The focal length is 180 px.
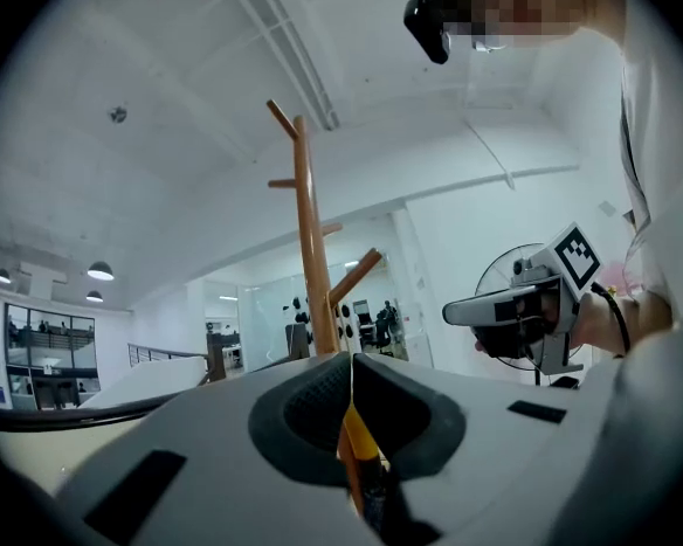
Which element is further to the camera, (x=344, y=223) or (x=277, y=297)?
(x=277, y=297)

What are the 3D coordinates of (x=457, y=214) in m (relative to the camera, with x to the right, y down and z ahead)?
(0.968, -0.485, 1.264)

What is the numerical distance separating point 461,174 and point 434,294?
1096mm

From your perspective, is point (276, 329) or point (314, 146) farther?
point (276, 329)

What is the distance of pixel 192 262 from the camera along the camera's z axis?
2.28 metres

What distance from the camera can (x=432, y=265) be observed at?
1287mm

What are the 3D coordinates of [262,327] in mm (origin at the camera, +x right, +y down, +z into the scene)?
(-1828, 1280, 3843)

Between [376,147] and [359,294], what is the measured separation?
3599 millimetres

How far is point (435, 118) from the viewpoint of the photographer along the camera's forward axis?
1.41 metres

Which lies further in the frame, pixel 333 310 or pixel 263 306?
pixel 263 306

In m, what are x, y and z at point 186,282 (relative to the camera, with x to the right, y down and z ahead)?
(-2.710, 0.184, 2.547)

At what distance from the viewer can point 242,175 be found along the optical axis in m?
2.19

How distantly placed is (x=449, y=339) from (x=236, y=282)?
417.4 centimetres

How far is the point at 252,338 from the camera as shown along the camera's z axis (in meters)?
3.73

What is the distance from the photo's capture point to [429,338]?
6.433 ft

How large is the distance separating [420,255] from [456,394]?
4.798ft

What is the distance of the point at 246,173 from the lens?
2.17 metres

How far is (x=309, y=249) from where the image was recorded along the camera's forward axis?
9.23 inches

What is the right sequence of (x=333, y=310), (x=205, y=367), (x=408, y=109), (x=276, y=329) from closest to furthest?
(x=333, y=310) → (x=408, y=109) → (x=205, y=367) → (x=276, y=329)

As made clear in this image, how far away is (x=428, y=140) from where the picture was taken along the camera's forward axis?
1406mm

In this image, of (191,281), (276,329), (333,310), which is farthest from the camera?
(276,329)

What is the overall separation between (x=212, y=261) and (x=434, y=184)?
2.73 m

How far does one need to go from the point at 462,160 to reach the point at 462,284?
1156 mm
